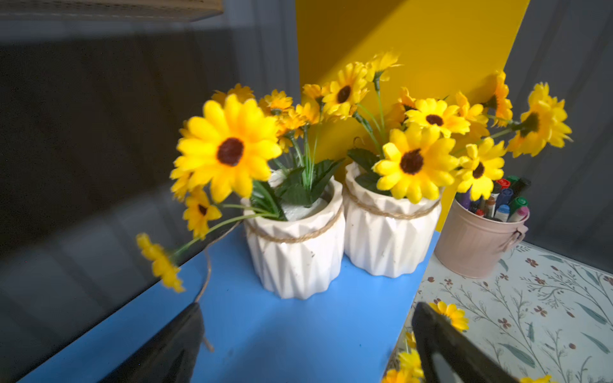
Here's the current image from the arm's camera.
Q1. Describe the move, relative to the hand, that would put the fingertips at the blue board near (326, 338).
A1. The end effector reaches the blue board with its fingertips after moving 0.6 inches right, 3.2 inches down and 1.5 inches forward.

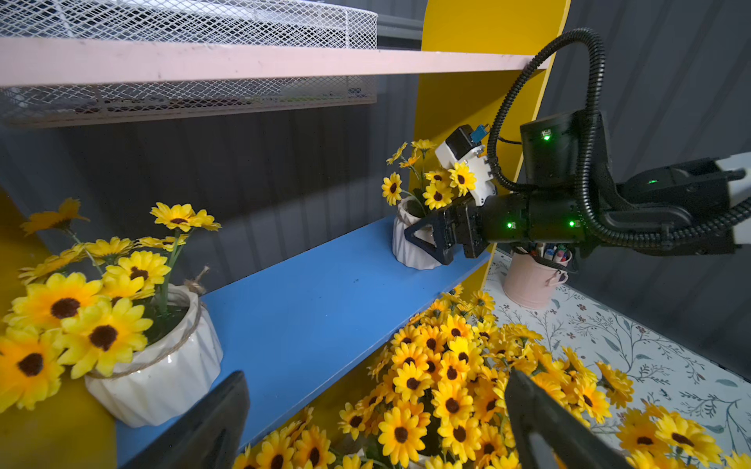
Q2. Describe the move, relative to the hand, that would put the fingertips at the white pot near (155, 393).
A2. The end effector reaches the white pot near (155, 393) with its fingertips after moving 7.0 inches left, 4.6 inches down and 2.9 inches forward.

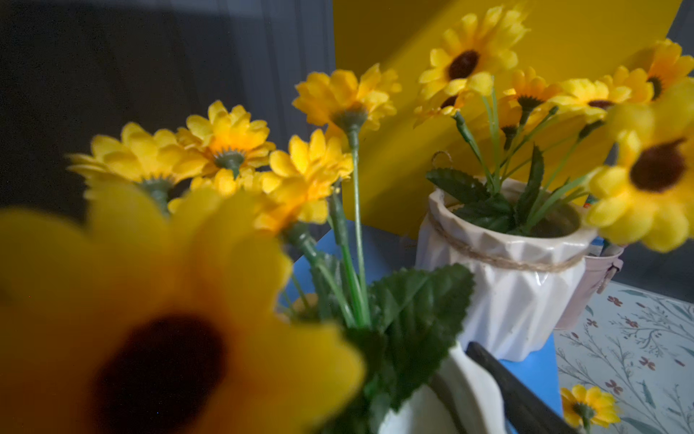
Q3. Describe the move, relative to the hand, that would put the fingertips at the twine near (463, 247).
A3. The end effector reaches the twine near (463, 247) with its fingertips after moving 2.5 inches right, 0.6 inches up and 1.9 inches forward.

